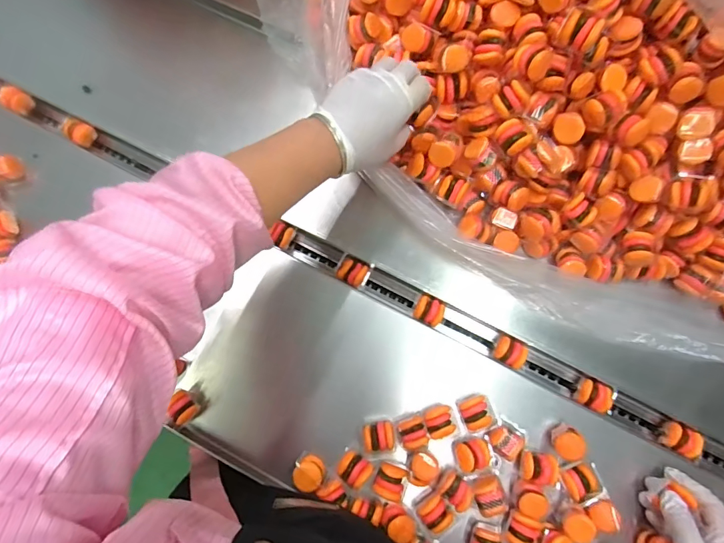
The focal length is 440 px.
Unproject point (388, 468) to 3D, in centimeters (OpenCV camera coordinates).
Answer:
(2.8, 20.7, 45.8)

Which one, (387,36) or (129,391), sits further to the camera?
(387,36)

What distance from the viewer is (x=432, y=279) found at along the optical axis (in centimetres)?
51.6

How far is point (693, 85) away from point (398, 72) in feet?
0.944

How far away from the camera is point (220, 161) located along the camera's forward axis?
32.7 cm

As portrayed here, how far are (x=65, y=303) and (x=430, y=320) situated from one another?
14.17 inches

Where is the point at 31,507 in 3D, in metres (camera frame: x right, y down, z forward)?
(-0.137, 0.098, 0.178)

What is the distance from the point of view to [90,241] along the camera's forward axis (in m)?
0.266

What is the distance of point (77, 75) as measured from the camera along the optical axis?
982 millimetres

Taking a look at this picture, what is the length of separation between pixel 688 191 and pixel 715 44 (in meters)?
0.142

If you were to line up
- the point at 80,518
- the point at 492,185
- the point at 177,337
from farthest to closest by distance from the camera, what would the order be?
1. the point at 492,185
2. the point at 177,337
3. the point at 80,518

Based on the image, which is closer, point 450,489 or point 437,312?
point 450,489

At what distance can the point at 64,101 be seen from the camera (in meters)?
1.008

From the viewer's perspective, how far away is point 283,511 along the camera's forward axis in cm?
37.8

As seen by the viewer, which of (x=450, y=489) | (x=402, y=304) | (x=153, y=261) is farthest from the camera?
(x=402, y=304)

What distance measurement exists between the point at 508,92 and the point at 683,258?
0.269 metres

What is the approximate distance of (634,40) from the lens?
0.442m

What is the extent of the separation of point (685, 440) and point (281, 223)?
0.508m

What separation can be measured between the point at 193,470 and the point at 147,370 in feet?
0.912

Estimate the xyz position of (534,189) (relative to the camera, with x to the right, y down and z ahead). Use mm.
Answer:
(193, -93, 492)

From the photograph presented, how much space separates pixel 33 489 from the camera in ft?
0.612

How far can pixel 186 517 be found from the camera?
0.258 metres

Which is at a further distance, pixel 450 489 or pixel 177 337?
pixel 450 489
